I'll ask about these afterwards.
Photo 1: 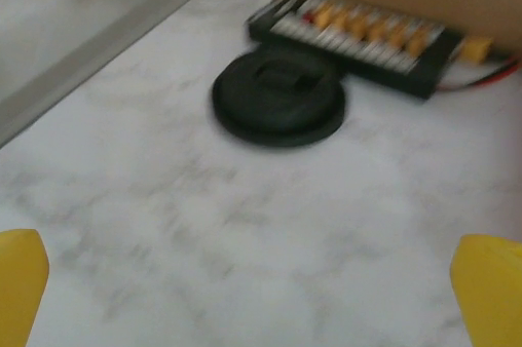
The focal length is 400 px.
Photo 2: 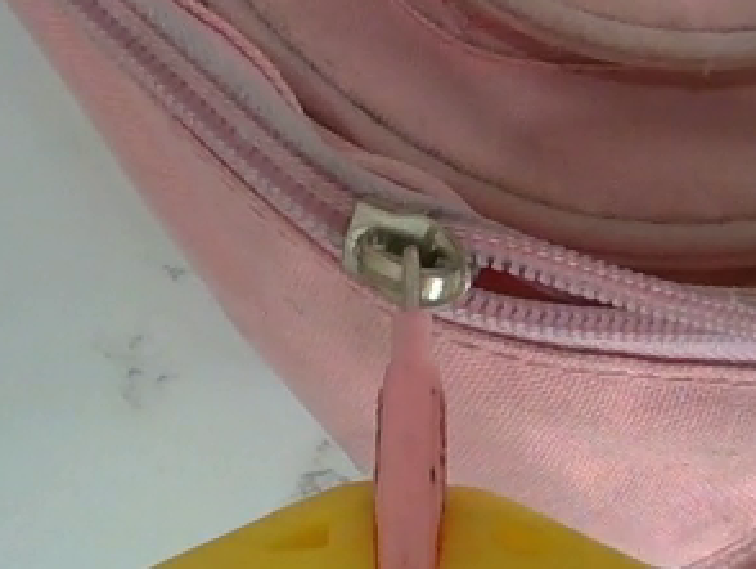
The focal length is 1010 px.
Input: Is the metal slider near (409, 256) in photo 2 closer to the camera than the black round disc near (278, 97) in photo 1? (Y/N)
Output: Y
